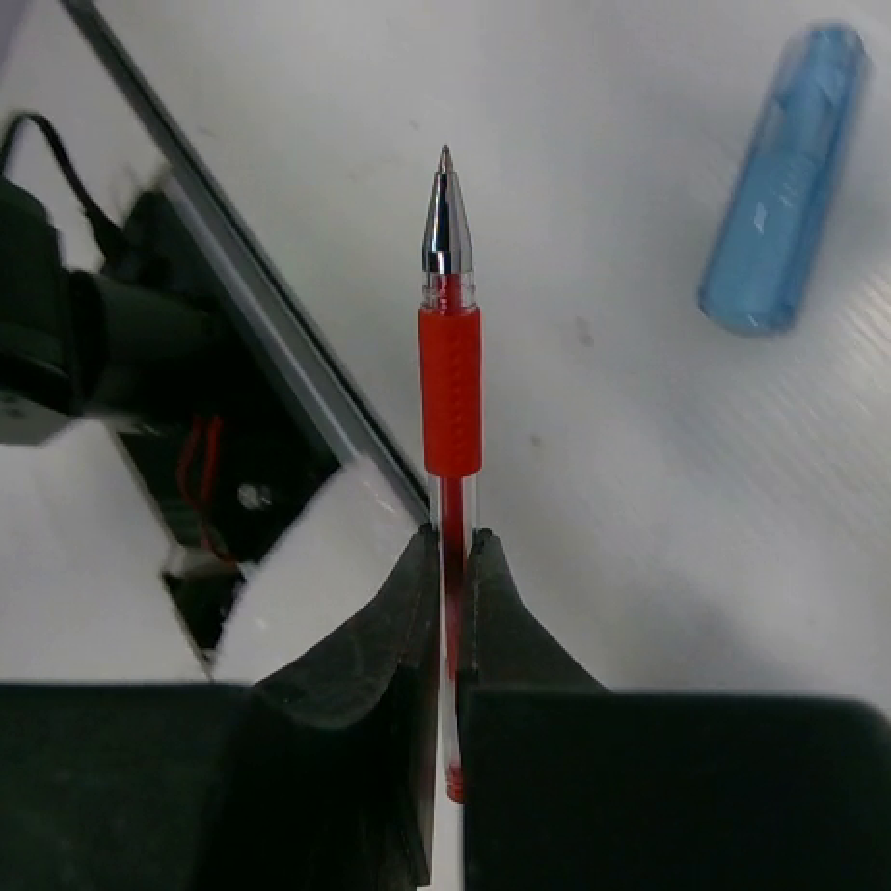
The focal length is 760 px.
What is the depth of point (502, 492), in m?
0.269
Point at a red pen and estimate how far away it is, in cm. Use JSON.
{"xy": [452, 351], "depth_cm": 12.4}
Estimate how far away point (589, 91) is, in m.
0.255
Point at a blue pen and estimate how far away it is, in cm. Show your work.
Location: (751, 290)
Edges: (745, 164), (833, 193)
Size in the image = √((833 − 745)² + (193 − 164)²) = 93 px
Actual size ≈ 2.5 cm
Distance = focal length × actual size ÷ size in the image = 760 × 2.5 ÷ 93 = 20.4 cm
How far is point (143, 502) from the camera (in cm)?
39.2
